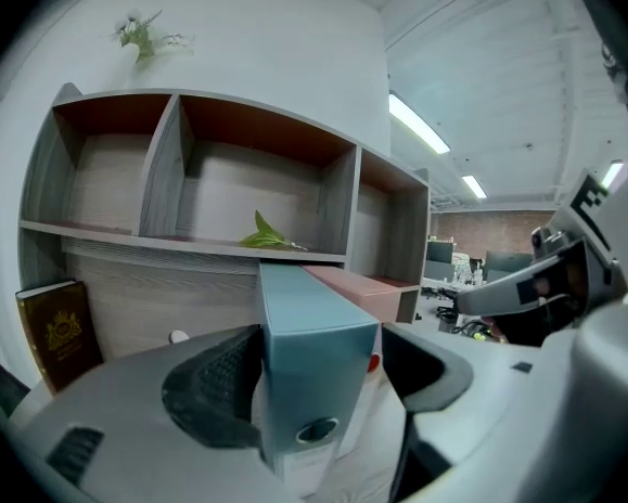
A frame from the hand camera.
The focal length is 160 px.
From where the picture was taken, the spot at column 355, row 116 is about 0.405 meters away.
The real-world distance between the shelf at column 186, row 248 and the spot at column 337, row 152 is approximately 0.303 meters.
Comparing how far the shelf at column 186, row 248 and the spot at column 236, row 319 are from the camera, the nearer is the shelf at column 186, row 248.
